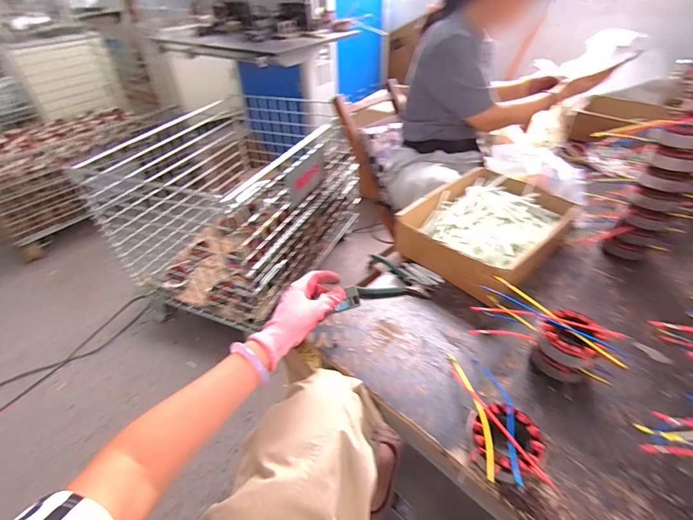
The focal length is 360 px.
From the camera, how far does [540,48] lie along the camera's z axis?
67.40 inches

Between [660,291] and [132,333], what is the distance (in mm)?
1596

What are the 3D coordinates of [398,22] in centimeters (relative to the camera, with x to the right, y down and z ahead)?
(30.9, -139.9, 214.9)

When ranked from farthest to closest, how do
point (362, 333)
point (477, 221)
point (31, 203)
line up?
point (31, 203), point (477, 221), point (362, 333)

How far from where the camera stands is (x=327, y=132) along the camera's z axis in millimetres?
1236

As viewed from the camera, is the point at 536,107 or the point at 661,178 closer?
the point at 661,178

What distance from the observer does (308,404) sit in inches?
18.53

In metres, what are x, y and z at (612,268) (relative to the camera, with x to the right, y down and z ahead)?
(0.538, 0.018, 0.734)

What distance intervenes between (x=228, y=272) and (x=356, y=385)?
87.2 centimetres

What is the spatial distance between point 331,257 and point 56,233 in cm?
132.7

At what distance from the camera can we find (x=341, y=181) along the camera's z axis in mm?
1452

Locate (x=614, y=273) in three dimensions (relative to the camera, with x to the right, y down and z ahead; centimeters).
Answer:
(53.3, 2.8, 72.2)

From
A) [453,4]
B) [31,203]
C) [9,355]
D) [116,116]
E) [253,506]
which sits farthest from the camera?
[116,116]

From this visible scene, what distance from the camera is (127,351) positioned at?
4.393 ft

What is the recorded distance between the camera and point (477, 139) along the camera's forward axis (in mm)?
1212

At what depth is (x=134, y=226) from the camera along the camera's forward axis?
1.31m

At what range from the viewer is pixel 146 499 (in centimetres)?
33.7

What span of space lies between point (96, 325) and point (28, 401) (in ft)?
1.05

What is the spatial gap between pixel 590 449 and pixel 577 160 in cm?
90.3

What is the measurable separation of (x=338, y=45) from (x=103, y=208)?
4.453 ft

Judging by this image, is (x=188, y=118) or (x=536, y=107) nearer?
(x=536, y=107)

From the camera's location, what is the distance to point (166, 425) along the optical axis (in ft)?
1.28

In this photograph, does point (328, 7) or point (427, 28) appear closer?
point (427, 28)
